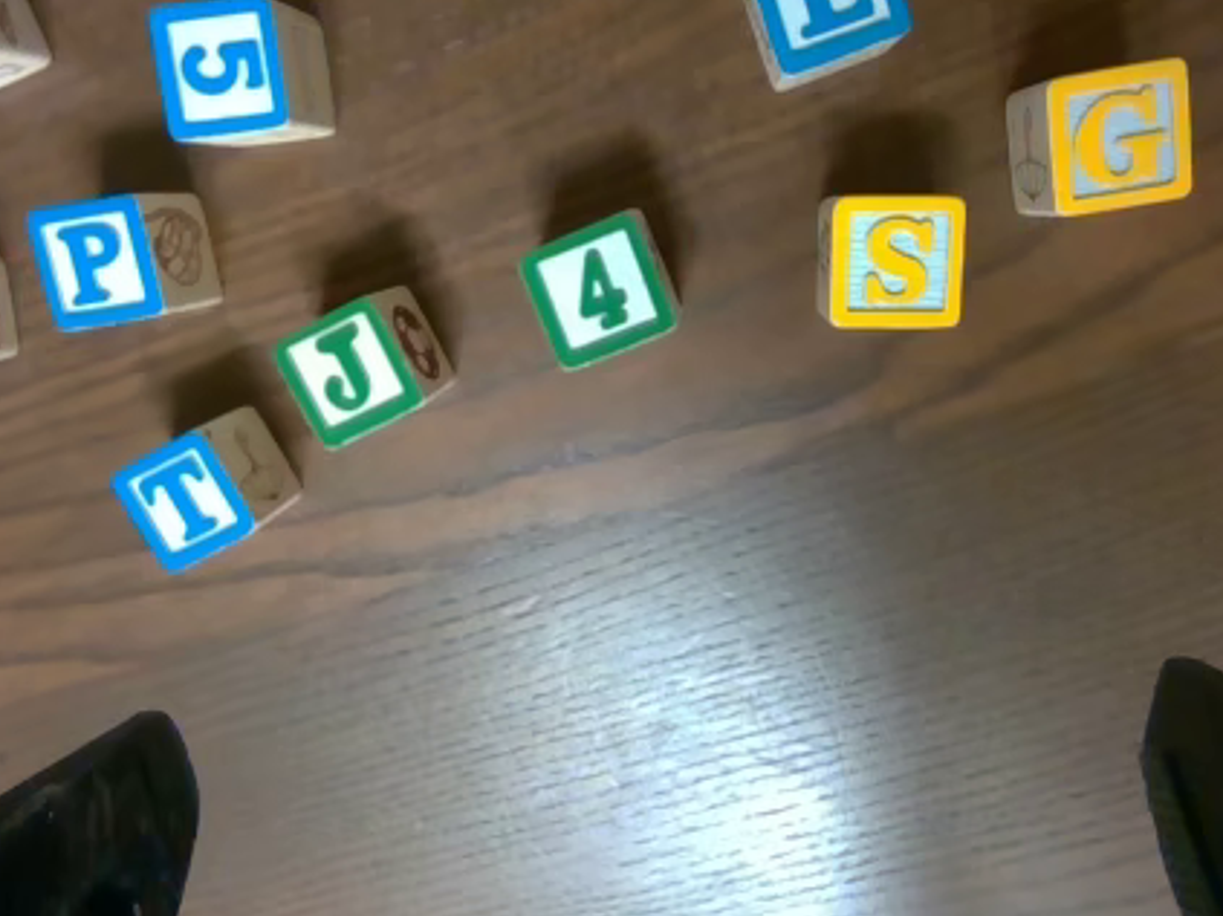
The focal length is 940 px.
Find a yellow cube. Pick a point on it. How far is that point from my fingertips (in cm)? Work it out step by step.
Where the fingertips would meet: at (636, 770), depth: about 9.5 cm
Yellow cube: at (1100, 125), depth: about 20.5 cm
Ahead = object depth - fingertip depth = 20.5 - 9.5 = 11.0 cm
Right of the fingertips: about 10.2 cm
Down from the fingertips: about -10.1 cm
Total distance = sqrt(ahead^2 + right^2 + down^2) = sqrt(11.0^2 + 10.2^2 + (-10.1)^2) = 18.1 cm
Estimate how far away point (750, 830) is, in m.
0.287
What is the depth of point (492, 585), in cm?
27.4
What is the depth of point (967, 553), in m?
0.261
